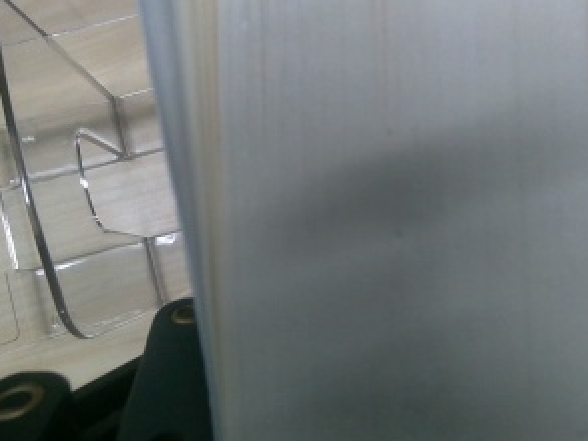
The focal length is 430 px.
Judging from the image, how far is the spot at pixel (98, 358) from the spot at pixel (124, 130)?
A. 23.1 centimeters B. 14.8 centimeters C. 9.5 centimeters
B. 14.8 centimeters
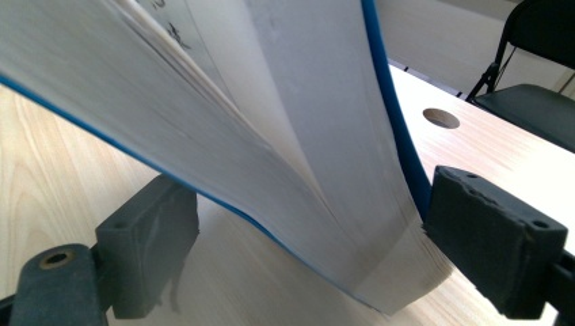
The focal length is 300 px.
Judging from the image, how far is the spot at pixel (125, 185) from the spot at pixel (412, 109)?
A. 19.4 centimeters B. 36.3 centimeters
B. 36.3 centimeters
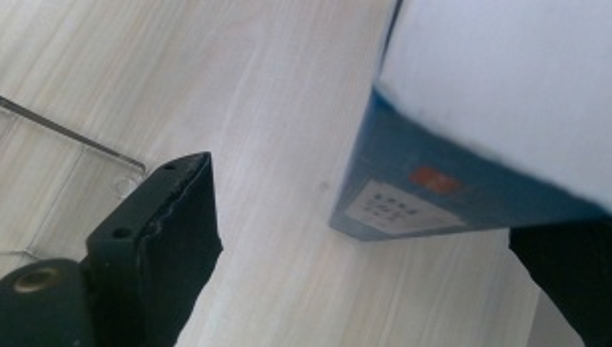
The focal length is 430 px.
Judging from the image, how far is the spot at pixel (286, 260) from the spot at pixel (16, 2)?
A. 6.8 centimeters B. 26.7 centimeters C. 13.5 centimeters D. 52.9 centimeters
B. 26.7 centimeters
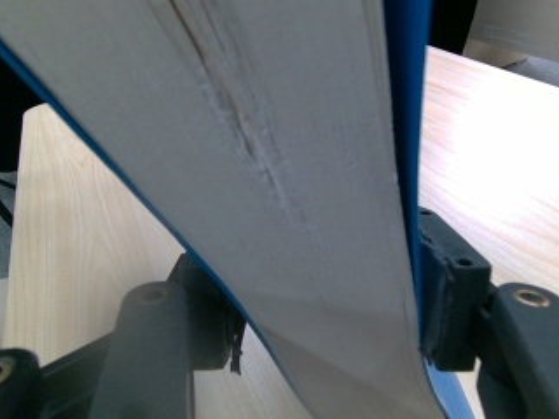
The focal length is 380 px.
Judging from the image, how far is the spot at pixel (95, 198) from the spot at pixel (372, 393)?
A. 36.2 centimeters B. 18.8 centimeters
A. 36.2 centimeters
